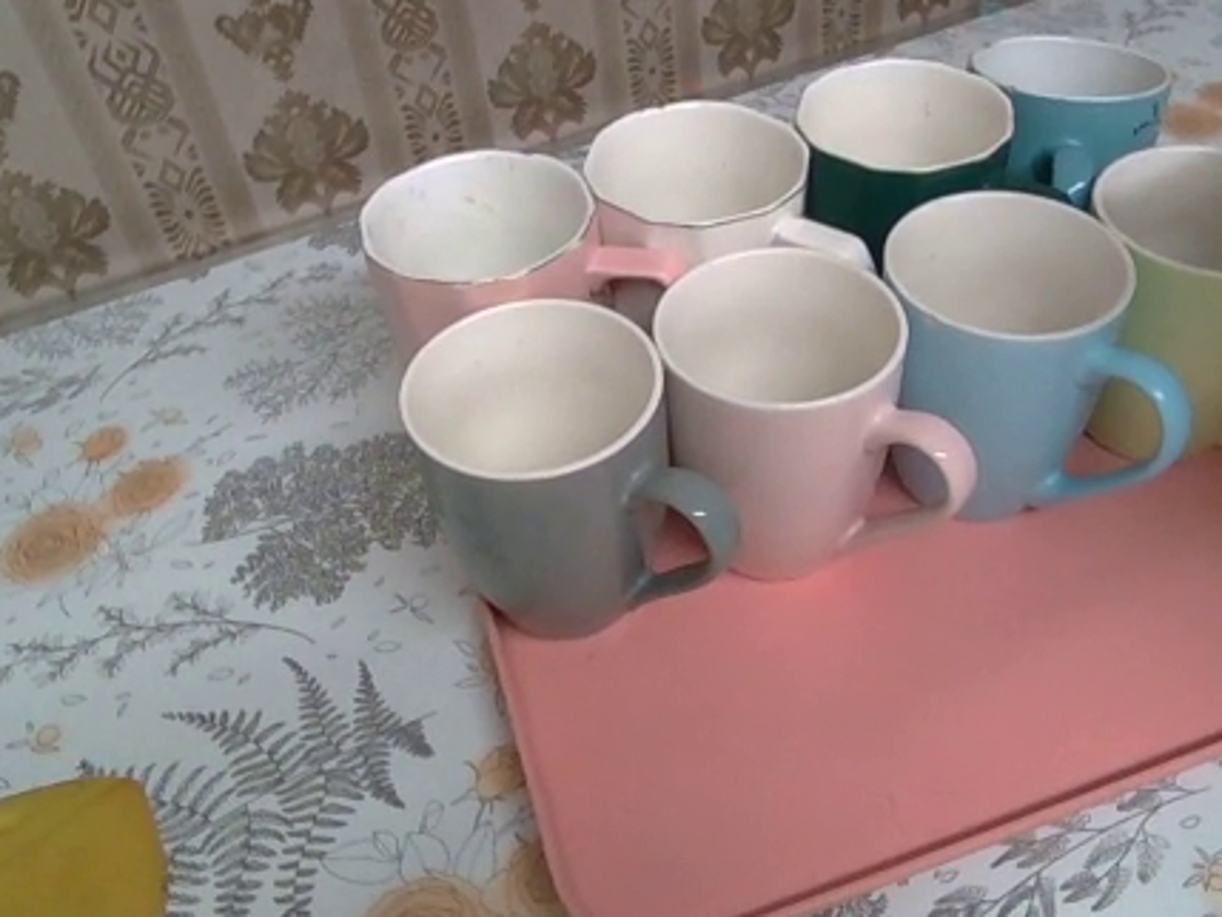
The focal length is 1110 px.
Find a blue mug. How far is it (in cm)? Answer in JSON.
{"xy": [1012, 286], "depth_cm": 40.2}
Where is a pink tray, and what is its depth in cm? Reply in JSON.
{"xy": [747, 756], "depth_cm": 36.0}
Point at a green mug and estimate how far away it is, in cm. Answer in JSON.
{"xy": [904, 132], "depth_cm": 45.0}
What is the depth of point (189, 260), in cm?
61.0
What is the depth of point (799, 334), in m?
0.386
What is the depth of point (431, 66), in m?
0.614
